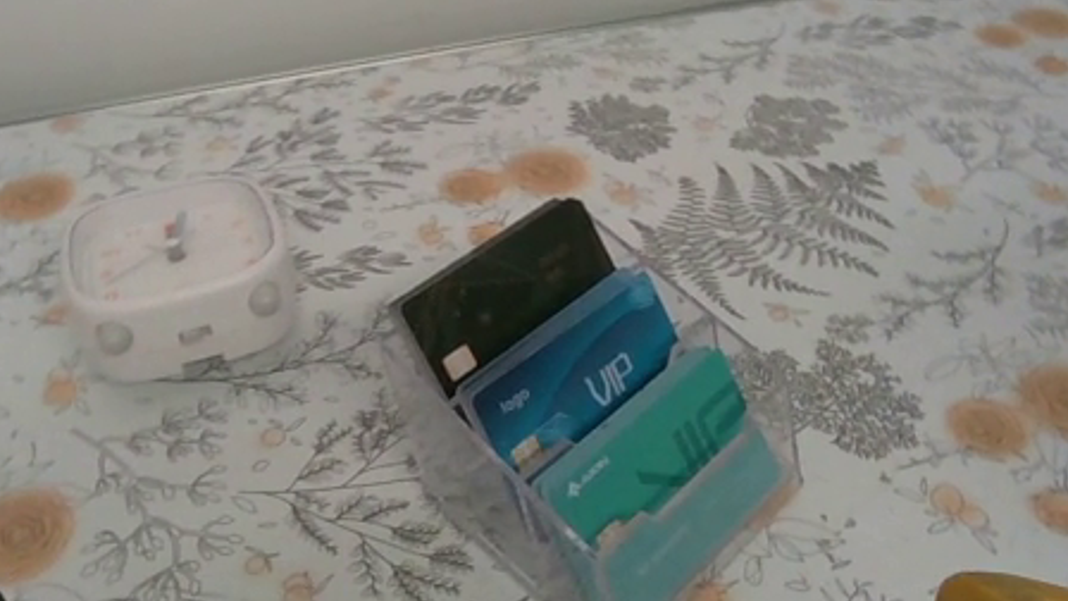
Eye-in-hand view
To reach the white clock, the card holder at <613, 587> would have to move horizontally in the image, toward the left.
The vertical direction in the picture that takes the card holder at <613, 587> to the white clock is up.
